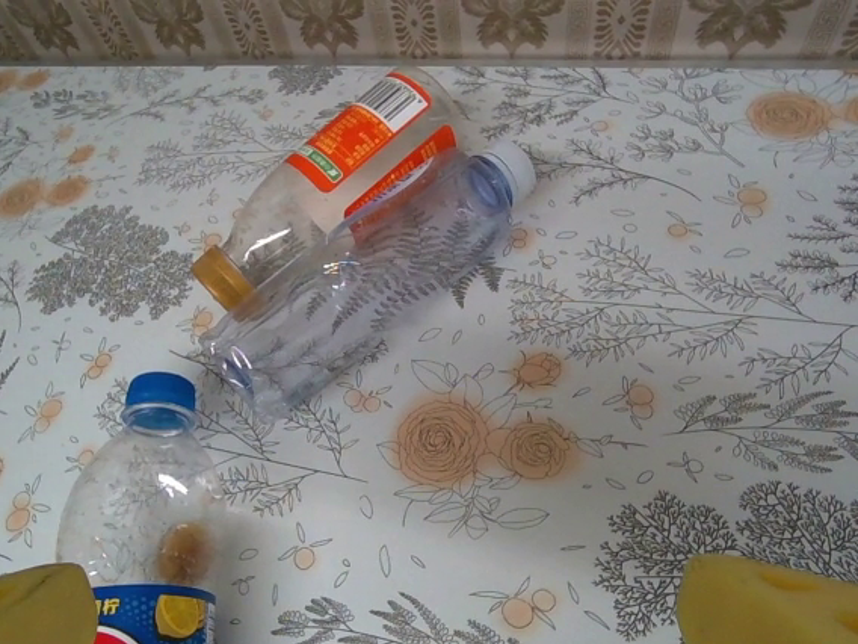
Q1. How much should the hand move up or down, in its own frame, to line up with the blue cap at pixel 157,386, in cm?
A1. down: 4.6 centimeters

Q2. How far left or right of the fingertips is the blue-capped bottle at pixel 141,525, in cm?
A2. left: 8.8 centimeters

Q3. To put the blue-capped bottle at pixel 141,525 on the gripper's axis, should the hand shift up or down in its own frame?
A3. down

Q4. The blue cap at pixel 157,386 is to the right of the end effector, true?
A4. no

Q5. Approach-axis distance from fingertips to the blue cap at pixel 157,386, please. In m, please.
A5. 0.159 meters

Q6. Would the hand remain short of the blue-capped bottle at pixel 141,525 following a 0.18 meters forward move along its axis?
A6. no

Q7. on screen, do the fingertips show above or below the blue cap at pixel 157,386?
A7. below

